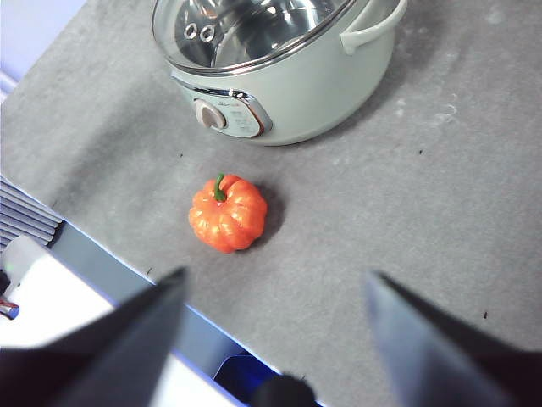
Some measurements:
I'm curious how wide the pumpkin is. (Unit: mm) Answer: Roughly 78mm.
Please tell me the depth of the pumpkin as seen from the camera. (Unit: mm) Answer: Roughly 382mm.
